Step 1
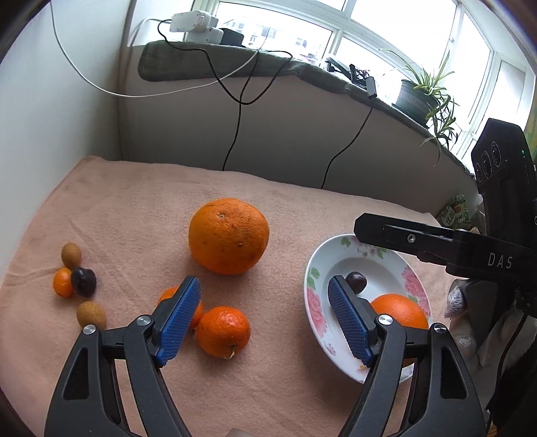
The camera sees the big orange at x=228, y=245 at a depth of 162 mm.
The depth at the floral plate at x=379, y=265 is 228 mm.
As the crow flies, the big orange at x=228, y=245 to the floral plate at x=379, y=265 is 189 mm.
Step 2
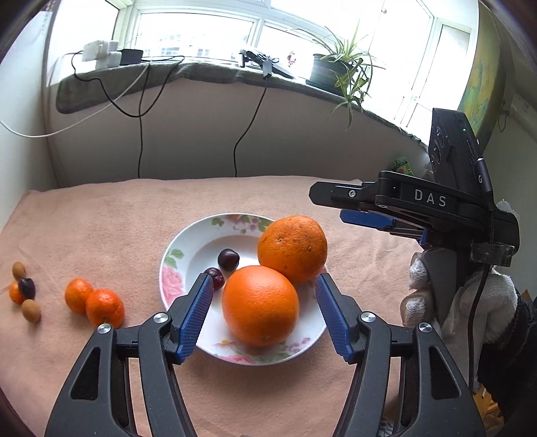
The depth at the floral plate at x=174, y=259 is 193 mm.
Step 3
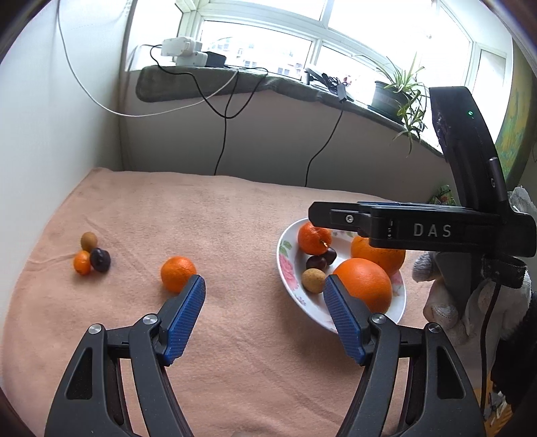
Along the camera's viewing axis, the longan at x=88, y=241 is 177 mm out.
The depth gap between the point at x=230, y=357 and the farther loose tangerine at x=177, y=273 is 26 mm.
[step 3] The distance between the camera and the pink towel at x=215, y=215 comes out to 283 mm.
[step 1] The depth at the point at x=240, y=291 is 183 mm.
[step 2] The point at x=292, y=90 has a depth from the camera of 416 mm.
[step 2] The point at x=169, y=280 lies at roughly 173 mm from the camera.
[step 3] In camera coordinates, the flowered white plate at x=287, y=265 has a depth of 214 mm.
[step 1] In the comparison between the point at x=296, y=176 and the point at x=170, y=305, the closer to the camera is the point at x=170, y=305.
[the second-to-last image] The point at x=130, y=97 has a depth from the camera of 292 mm.
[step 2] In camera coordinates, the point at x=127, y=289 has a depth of 176 mm.
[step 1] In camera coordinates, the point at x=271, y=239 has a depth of 237 mm.
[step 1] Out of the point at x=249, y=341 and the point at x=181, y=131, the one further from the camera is the point at x=181, y=131.
